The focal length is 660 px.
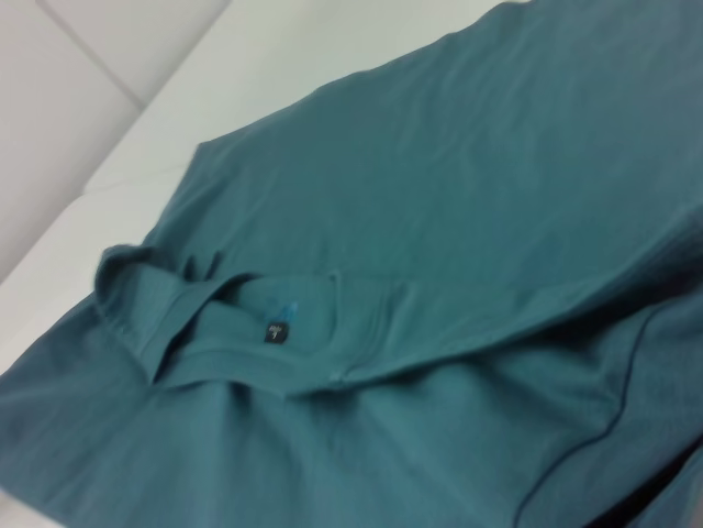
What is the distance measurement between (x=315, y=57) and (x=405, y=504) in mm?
560

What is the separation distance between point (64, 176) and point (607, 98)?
79.7 centimetres

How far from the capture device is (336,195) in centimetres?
47.6

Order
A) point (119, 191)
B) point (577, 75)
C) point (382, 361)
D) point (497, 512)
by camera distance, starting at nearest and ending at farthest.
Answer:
point (497, 512)
point (382, 361)
point (577, 75)
point (119, 191)

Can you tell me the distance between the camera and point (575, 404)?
24.7cm

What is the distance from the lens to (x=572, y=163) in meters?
0.35

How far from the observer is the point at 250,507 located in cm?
30.6

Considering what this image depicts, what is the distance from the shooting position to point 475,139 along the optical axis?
0.42 m

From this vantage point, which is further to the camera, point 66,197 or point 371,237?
point 66,197

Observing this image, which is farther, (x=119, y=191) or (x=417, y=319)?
(x=119, y=191)

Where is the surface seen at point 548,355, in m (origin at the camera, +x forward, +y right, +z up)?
(0.267, 0.076, -0.035)

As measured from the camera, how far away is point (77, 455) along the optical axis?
0.42 metres

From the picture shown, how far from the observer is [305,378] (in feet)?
1.13

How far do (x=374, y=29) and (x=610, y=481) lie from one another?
21.64 inches

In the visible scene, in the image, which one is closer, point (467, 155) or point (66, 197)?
point (467, 155)

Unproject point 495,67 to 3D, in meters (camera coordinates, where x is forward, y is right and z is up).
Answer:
(0.468, 0.097, 0.140)

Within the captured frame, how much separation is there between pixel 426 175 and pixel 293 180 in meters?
0.14

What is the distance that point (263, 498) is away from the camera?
306mm

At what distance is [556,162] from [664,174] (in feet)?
0.21

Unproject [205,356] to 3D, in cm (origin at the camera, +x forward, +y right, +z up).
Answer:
(41.4, -9.4, -5.5)

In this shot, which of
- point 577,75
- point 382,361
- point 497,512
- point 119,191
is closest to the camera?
point 497,512

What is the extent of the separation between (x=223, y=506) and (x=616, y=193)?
23.7 centimetres

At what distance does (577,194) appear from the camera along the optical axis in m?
0.33
